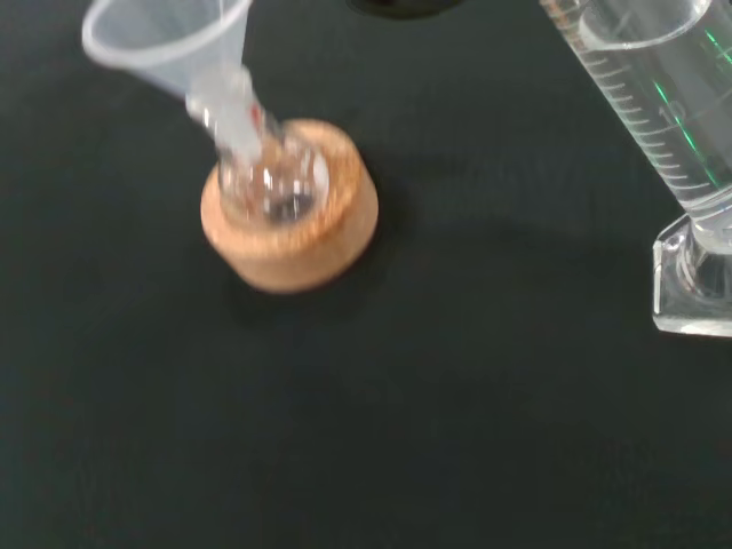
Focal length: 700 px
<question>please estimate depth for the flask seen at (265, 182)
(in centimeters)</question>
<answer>29.8</answer>
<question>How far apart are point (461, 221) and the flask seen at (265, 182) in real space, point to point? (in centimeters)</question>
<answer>9.0</answer>
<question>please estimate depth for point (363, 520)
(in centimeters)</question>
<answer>26.0</answer>
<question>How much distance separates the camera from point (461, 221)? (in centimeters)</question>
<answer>31.8</answer>
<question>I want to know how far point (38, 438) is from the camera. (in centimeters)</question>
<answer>32.2</answer>
